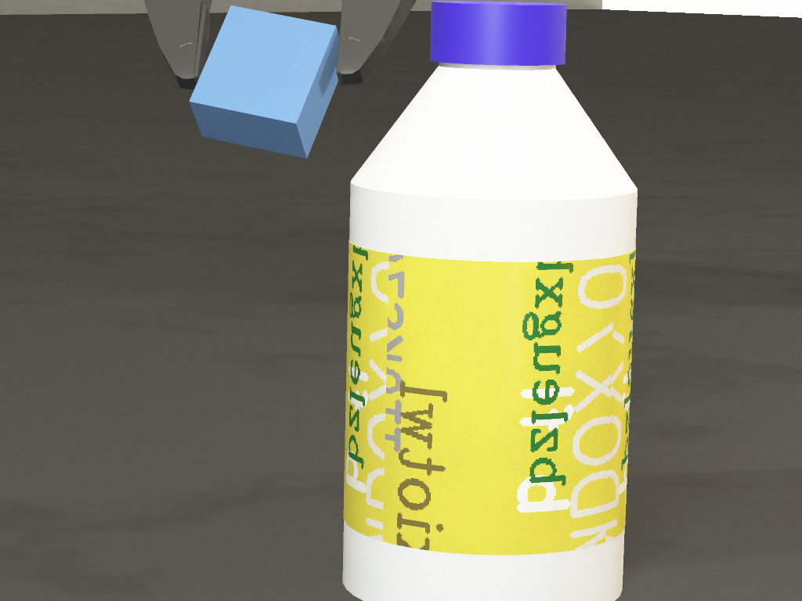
distance camera to the bottle at pixel 489,329: 49.5 cm
depth of the block at pixel 267,81: 61.7 cm
point 74,84 camera distance: 235.3 cm
line length the bottle at pixel 489,329 to the block at pixel 267,81: 14.8 cm
real distance point 562,387 to point 379,39: 15.8 cm
point 341,412 minus point 379,39 depth: 10.4 cm
farther from camera (point 187,397 vs point 398,188): Point 187,397
distance from camera to point 562,387: 50.1 cm
